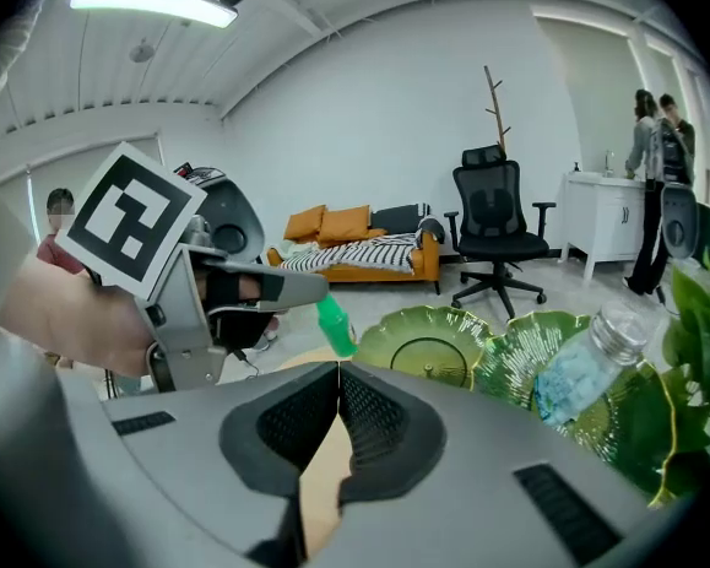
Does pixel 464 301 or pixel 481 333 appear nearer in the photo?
pixel 481 333

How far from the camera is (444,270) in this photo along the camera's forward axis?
70.06 inches

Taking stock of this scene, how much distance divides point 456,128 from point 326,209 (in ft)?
5.253

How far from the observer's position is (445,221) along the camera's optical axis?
171.1 centimetres

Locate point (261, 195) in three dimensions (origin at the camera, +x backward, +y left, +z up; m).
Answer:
(-2.311, 1.328, 1.269)

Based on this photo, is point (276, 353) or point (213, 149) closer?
point (276, 353)

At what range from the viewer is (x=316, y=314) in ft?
5.256

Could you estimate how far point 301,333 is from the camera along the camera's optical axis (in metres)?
1.407

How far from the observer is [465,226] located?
1.331 metres

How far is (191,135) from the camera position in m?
1.594

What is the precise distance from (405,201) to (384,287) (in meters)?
0.895

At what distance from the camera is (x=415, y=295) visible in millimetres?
1526

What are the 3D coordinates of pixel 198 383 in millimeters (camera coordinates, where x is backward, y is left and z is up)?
(-92, 103, -69)

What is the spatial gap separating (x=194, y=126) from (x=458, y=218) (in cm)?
367.3

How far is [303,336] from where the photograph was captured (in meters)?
1.361

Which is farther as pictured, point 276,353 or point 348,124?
point 348,124

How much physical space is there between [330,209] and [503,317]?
6.458 ft

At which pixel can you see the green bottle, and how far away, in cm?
(336, 324), 20.5 cm
